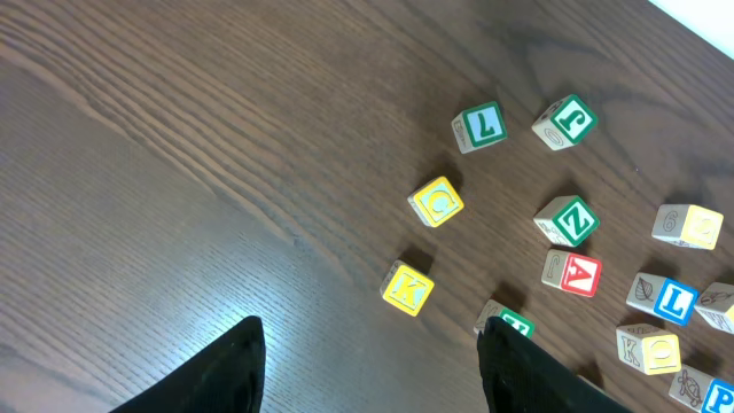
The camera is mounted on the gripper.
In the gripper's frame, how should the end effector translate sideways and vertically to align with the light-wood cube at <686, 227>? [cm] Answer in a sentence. The in-plane displacement from the gripper axis to the light-wood cube at <686, 227> amounts to 25.3 cm to the right and 7.2 cm down.
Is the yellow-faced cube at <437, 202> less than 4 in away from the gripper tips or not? no
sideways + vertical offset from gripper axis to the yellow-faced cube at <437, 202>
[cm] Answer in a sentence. In the gripper's own frame, pointing the fingers straight at the yellow-faced cube at <437, 202> calls for a shift of 5.2 cm to the right and 4.9 cm down.
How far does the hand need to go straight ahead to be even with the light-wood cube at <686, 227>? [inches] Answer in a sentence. Counting only the direction the gripper points, the light-wood cube at <686, 227> is ahead of the jaw tips by 7.3 in.
